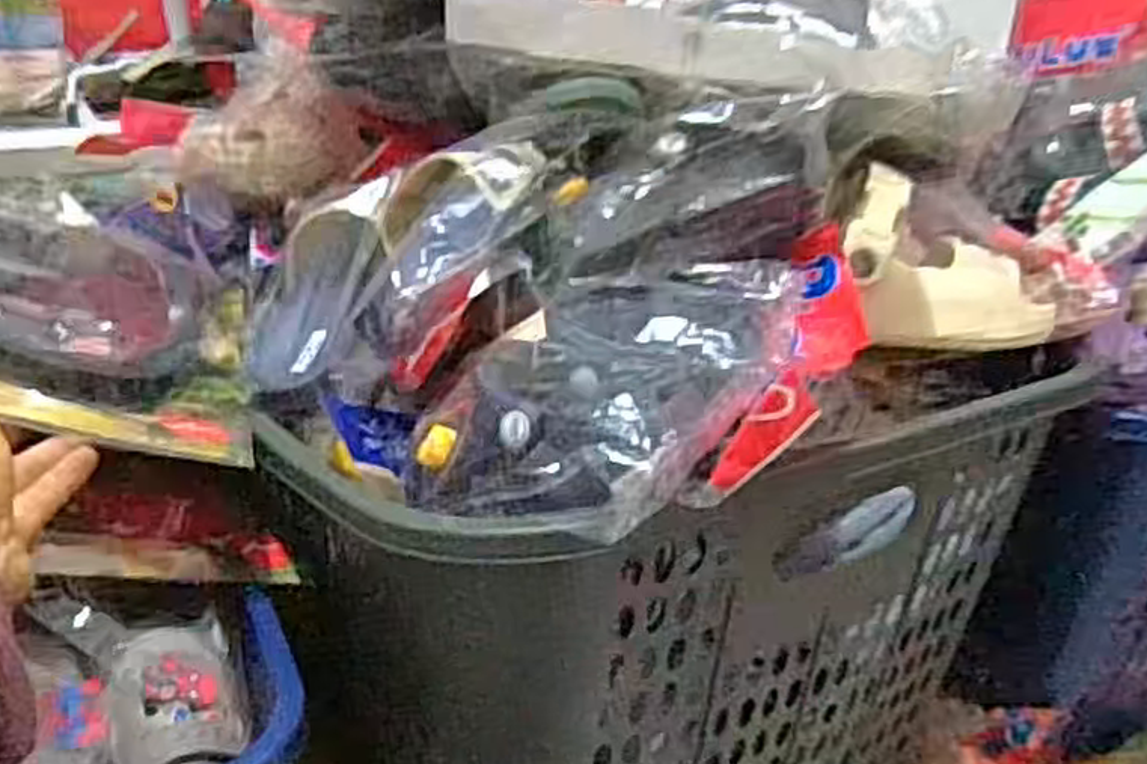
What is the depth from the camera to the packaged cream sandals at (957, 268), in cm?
53.4
